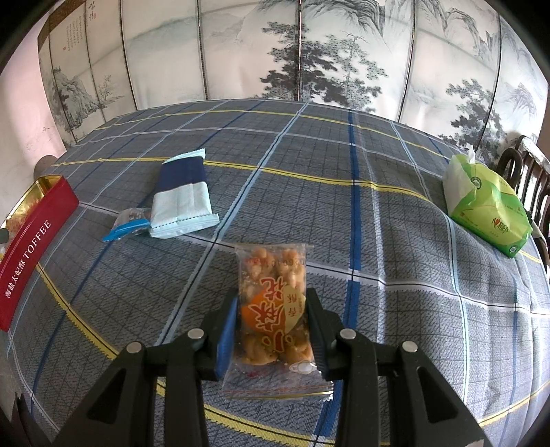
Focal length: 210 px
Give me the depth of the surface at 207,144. 27.5 centimeters
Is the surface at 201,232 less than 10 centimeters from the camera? no
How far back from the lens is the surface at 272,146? 26.1 centimeters
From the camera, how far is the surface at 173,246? 15.6 centimeters
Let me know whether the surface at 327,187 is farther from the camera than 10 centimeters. yes
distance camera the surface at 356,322 11.4 centimeters
